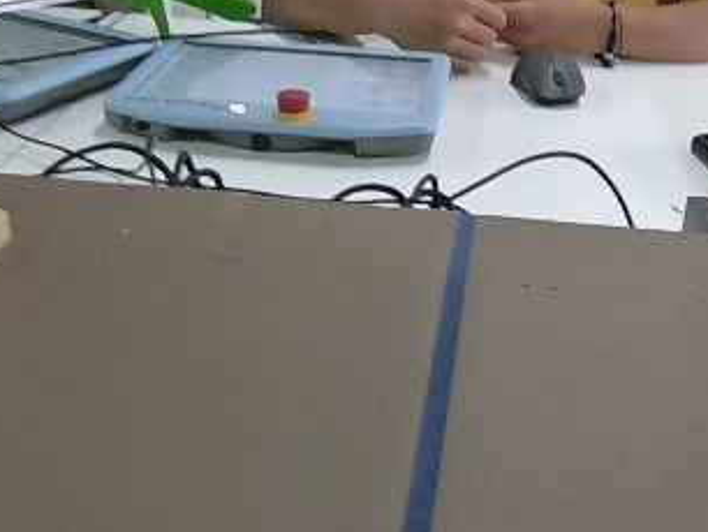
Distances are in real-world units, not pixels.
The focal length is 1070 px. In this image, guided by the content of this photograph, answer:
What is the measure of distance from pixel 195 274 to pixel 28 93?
0.499 meters

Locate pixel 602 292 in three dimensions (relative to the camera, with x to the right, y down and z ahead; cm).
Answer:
(12.6, 1.4, 53.5)

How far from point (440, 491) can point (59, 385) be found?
0.548 feet

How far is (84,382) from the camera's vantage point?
0.463 m

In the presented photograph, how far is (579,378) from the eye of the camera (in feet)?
1.546

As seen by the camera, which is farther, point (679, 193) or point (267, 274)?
point (679, 193)

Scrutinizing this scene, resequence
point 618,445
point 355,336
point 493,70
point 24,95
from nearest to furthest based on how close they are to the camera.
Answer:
point 618,445, point 355,336, point 24,95, point 493,70

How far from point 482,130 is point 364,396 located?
57.5 centimetres

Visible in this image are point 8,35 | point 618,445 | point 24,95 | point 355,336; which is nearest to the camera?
point 618,445

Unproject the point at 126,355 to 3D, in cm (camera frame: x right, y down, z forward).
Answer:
(-9.8, 3.8, 48.2)

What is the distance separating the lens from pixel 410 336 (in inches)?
19.64

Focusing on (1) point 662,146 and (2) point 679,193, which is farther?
(1) point 662,146

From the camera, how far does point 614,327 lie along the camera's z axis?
50.7cm

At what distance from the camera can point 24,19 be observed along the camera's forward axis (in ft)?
3.600

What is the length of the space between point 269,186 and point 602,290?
0.390m

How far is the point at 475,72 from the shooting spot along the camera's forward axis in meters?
1.145

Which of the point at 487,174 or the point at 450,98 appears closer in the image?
the point at 487,174

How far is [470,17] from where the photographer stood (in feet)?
3.633

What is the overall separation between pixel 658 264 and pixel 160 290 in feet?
0.844

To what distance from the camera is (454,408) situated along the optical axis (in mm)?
452

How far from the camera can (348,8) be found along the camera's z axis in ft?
3.858

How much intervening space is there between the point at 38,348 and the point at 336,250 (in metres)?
0.159

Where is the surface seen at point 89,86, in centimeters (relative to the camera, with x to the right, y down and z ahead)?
(-25.1, -17.1, 103.2)
